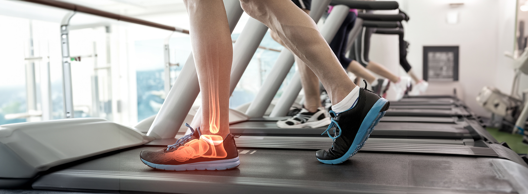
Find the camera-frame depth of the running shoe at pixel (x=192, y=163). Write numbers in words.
One hundred six centimetres.
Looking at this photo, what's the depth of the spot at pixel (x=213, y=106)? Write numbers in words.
One hundred six centimetres.
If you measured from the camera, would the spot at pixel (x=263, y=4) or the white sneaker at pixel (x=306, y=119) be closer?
The spot at pixel (x=263, y=4).
